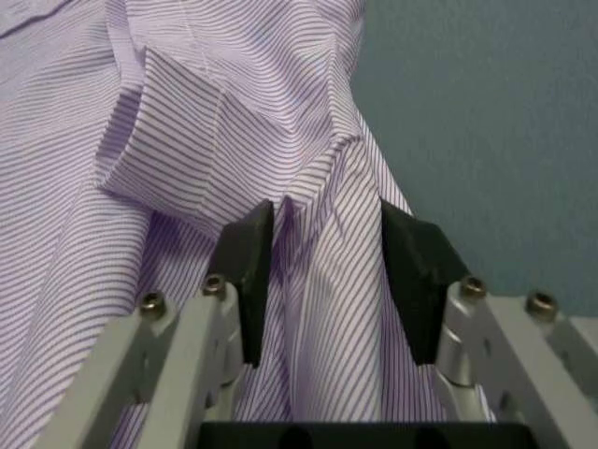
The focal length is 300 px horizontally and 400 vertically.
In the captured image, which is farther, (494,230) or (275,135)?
(494,230)

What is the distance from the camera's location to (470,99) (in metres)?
0.326

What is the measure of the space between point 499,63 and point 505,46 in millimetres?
12

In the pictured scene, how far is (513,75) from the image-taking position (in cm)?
29.8

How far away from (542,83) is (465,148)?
0.079 metres

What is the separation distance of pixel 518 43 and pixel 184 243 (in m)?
0.331

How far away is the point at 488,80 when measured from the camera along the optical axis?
1.022ft

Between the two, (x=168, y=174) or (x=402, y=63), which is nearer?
(x=168, y=174)

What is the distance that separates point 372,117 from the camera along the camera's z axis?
1.298 feet

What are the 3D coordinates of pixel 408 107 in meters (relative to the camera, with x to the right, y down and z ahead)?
(0.137, -0.108, 0.365)

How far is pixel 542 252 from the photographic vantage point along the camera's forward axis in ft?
1.104

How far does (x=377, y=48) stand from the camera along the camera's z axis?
1.189 ft

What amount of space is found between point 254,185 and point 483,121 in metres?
0.291

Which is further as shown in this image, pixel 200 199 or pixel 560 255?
pixel 560 255

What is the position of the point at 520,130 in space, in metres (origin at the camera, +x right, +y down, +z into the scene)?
(0.233, -0.074, 0.310)

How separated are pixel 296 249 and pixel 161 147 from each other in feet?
0.234

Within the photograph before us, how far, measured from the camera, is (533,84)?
29.2 cm

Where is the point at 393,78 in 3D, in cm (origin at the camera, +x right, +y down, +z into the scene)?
(11.8, -13.3, 36.4)

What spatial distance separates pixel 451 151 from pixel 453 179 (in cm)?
2.6

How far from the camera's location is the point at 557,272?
334mm

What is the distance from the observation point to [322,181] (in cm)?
14.0
